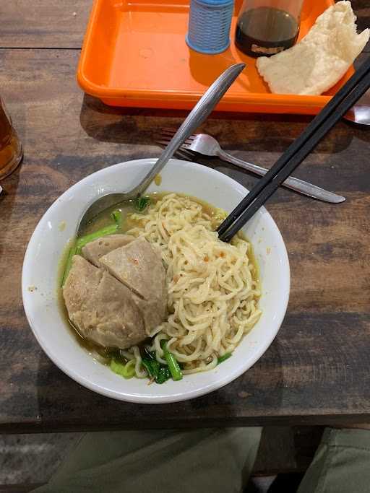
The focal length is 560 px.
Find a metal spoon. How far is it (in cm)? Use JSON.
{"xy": [172, 146], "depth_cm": 43.4}
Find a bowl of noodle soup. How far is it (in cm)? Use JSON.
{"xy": [194, 282], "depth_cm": 40.3}
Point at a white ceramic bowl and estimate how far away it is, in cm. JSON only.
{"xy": [61, 234], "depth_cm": 39.4}
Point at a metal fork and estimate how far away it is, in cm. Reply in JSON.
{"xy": [216, 150], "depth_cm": 50.5}
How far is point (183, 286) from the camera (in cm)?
39.9
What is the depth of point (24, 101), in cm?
54.5
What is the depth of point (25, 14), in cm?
62.0
